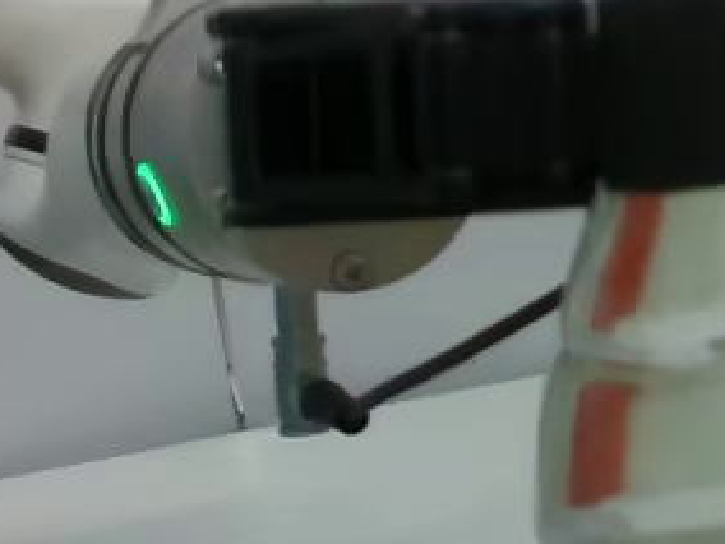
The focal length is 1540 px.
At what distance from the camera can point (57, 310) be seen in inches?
32.61

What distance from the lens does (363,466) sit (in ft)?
2.46

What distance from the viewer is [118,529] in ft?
2.33

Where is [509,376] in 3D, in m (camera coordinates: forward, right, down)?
(0.867, 0.083, 0.059)

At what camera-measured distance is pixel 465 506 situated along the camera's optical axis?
2.228 ft

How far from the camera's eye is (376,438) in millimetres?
786

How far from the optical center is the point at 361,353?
0.86 metres

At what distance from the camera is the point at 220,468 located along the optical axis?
77.6cm

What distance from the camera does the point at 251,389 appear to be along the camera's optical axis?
85.6 cm

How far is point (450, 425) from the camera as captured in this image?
2.603ft
